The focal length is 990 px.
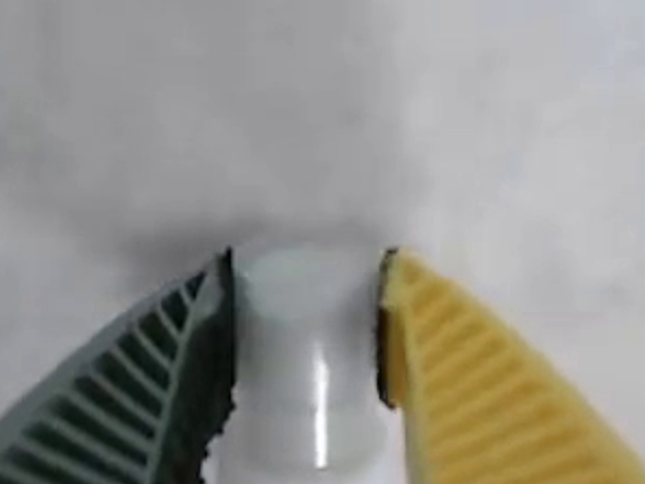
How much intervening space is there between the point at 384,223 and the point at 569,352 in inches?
1.35

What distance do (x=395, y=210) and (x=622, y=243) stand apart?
0.032 metres

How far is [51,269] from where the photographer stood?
0.449 feet

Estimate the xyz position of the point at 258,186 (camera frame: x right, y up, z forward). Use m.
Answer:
(-0.009, 0.007, 0.133)

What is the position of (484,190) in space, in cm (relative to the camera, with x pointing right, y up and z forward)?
(2.2, 0.7, 13.4)

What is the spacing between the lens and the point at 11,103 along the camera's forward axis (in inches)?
4.95

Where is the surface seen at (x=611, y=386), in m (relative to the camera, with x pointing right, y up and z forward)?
(0.042, -0.021, 0.148)

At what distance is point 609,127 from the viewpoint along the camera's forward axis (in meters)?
0.129

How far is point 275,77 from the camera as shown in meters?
0.126

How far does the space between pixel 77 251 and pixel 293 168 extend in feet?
0.104

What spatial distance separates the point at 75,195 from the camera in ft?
0.433

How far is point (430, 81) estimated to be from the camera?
0.414ft

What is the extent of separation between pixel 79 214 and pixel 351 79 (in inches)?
1.62

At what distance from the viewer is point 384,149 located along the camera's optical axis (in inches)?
5.15

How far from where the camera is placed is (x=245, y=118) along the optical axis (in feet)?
0.421

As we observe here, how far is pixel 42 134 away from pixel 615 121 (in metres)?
0.075

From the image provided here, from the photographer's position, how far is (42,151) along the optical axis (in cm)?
12.9
